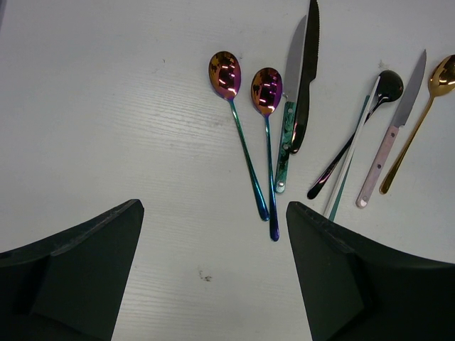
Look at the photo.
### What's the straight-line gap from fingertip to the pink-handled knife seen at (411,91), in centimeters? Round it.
~36 cm

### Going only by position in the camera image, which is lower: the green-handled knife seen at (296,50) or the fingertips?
The fingertips

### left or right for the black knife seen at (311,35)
Right

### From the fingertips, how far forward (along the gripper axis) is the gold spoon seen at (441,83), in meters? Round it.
~0.24 m

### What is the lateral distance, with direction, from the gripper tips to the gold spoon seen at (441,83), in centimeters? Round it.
Right: 29 cm

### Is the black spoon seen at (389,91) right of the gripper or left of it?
Right

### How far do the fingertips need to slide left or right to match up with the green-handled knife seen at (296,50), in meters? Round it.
Right: 0.10 m

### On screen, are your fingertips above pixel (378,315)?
Yes

